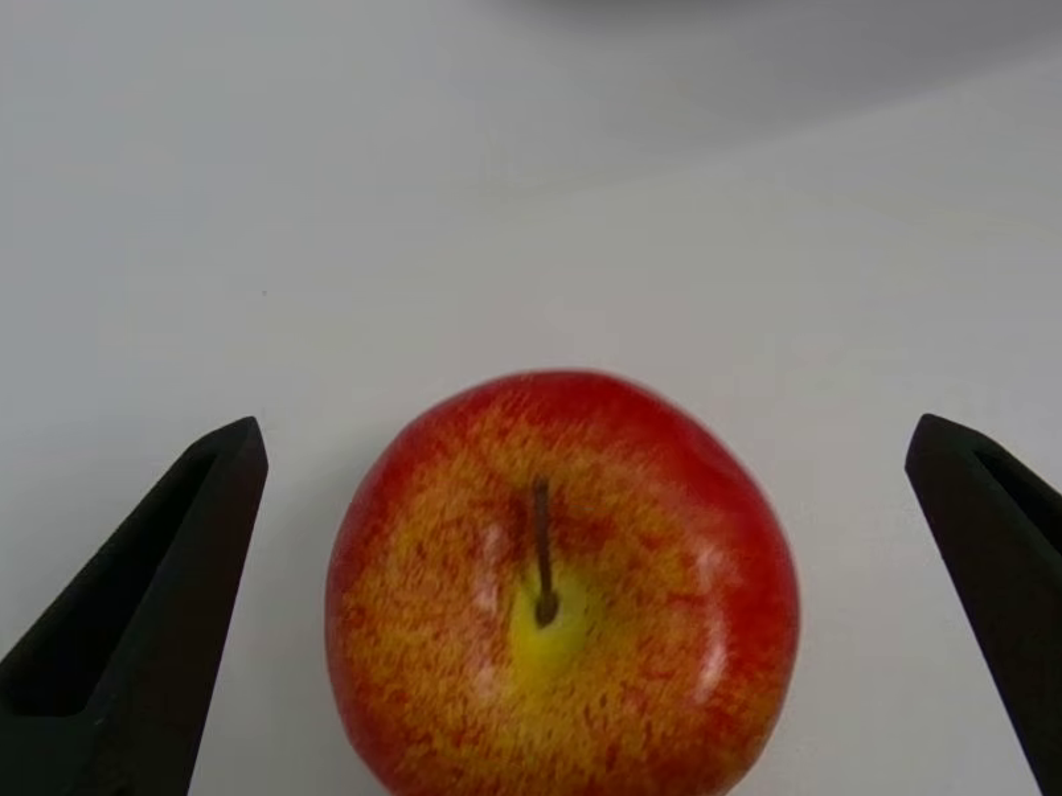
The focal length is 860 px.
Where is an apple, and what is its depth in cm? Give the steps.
Location: (565, 578)
Edges: (327, 582), (796, 642)
Span in pixels = √((796 - 327)² + (642 - 582)²) = 473 px
Actual span ≈ 7.1 cm
Depth = focal length · actual span / span in pixels = 860 · 7.1 / 473 = 12.9 cm
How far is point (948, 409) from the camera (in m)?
0.194
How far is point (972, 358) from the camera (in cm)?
19.7
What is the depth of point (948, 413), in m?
0.194
